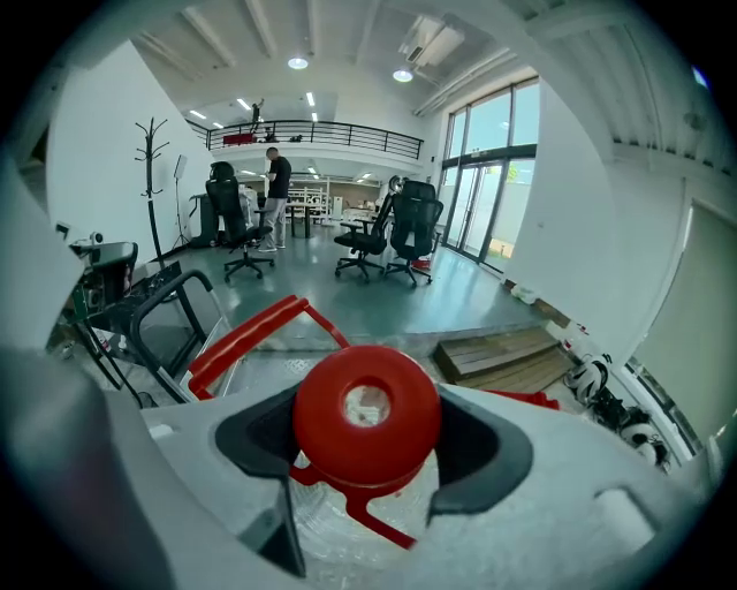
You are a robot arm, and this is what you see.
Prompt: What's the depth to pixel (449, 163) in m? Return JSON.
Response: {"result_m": 4.15}

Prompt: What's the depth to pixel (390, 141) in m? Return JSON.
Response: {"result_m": 4.76}

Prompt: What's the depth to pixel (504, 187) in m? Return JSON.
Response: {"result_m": 2.69}

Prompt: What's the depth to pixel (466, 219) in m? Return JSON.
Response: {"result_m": 3.85}

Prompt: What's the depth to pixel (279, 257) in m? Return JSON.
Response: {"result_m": 2.42}

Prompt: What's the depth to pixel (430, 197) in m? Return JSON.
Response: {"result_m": 1.41}

